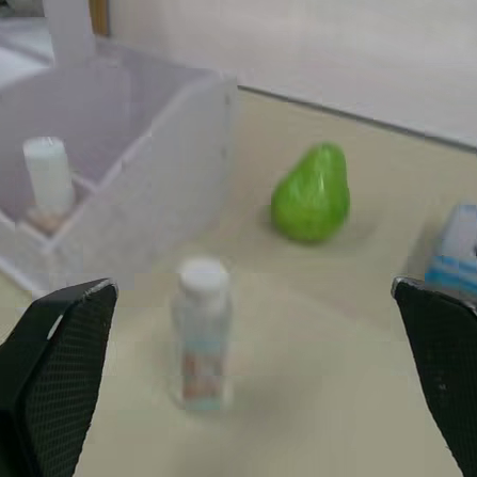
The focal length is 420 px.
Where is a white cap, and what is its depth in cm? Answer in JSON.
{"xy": [204, 276], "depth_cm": 19.6}
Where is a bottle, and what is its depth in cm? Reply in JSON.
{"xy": [202, 304], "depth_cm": 19.8}
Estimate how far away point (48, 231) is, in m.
0.268
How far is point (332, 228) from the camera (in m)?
0.370
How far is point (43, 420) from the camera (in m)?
0.063
